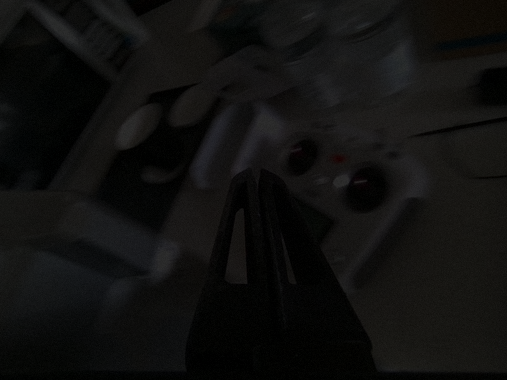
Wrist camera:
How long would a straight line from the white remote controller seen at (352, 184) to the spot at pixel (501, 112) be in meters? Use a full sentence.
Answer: The 3D distance between the white remote controller seen at (352, 184) and the spot at pixel (501, 112) comes to 0.179m.
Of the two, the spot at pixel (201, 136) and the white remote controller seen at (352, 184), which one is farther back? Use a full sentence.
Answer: Of the spot at pixel (201, 136) and the white remote controller seen at (352, 184), the more remote from the camera is the spot at pixel (201, 136).
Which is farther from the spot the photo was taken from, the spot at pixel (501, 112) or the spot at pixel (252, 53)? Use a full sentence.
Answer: Comparing how far the spot at pixel (501, 112) and the spot at pixel (252, 53) are from the camera, the farther is the spot at pixel (252, 53).
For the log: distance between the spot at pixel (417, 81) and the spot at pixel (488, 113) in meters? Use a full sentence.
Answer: The distance from the spot at pixel (417, 81) to the spot at pixel (488, 113) is 0.100m.
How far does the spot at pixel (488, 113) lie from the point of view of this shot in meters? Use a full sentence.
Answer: The spot at pixel (488, 113) has a depth from the camera of 0.385m.
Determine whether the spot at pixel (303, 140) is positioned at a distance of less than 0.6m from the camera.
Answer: yes
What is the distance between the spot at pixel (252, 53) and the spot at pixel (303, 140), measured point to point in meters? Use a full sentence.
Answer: A straight line from the spot at pixel (252, 53) to the spot at pixel (303, 140) would be 0.221m long.
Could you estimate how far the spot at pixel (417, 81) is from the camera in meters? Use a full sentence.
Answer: The spot at pixel (417, 81) is at a depth of 0.457m.
